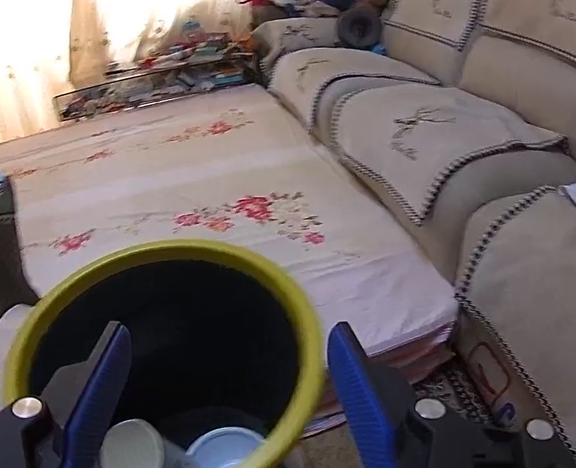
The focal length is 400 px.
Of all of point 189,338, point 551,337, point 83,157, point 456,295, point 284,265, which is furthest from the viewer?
point 83,157

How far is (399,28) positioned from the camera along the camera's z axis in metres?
1.767

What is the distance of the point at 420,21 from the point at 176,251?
179.3cm

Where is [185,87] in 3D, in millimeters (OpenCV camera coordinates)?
(-621, -921, 2319)

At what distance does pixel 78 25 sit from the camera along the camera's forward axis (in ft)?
7.173

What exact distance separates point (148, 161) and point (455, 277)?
130.2 cm

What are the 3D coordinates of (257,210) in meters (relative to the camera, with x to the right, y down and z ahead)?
(-0.097, -0.076, 1.268)

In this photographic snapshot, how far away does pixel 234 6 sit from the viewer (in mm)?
2471

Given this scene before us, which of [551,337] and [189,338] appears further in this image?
[551,337]

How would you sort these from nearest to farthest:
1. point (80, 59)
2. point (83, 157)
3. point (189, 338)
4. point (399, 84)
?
point (189, 338) → point (399, 84) → point (83, 157) → point (80, 59)

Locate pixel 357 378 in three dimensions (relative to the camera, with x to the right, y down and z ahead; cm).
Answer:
(1.8, 3.5, 9.3)

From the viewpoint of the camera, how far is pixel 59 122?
238.4 centimetres

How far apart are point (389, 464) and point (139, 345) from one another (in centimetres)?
34.0

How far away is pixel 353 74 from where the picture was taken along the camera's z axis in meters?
1.475

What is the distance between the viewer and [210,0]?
2.405m

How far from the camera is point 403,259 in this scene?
1.035m

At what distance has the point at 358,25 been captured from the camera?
6.170 ft

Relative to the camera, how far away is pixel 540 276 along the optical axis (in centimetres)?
62.5

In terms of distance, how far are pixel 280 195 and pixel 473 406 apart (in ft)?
2.893

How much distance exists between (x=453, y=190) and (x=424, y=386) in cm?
49.3

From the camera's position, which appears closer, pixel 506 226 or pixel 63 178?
pixel 506 226

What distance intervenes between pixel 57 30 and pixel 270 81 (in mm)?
1570

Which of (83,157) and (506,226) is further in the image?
(83,157)
